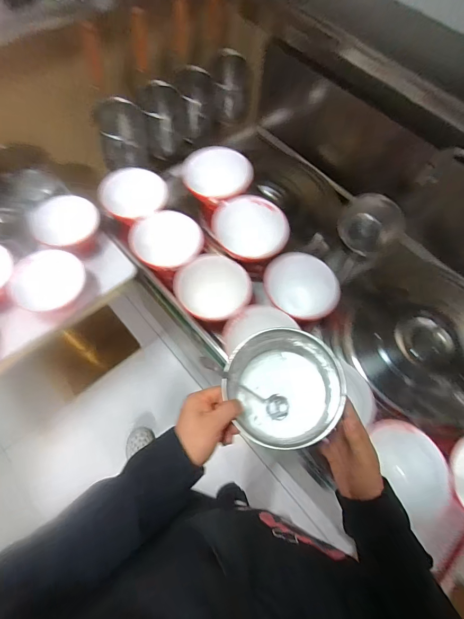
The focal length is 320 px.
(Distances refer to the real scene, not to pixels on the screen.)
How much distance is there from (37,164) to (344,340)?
1054mm

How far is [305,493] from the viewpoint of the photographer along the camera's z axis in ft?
4.071

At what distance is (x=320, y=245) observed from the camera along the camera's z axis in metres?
0.894

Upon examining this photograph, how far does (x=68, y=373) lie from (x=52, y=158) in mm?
888

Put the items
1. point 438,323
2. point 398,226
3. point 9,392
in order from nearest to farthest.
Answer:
point 438,323, point 398,226, point 9,392

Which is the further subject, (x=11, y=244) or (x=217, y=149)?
(x=11, y=244)

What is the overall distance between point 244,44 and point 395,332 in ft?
3.434

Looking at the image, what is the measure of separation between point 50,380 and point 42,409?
12.7 cm

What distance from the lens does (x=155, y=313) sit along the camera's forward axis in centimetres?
149.8

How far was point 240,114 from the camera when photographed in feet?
3.863

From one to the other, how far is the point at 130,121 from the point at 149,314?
32.87 inches

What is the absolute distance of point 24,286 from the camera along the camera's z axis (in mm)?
768

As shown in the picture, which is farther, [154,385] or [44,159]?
[154,385]

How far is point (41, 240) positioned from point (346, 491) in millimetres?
889

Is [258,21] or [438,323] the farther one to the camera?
[258,21]

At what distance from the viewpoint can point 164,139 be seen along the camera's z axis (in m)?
0.975

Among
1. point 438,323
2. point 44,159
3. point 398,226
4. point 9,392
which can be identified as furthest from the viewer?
point 9,392

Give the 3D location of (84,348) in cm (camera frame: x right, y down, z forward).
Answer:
(-67.3, 18.0, 147.8)

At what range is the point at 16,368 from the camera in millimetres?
1366

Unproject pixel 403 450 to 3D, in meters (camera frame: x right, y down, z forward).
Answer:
(0.337, 0.277, 0.637)

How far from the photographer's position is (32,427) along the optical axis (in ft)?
4.522

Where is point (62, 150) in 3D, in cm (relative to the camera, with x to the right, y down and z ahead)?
(-52.5, -49.2, 100.5)

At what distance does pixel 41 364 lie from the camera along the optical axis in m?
1.386
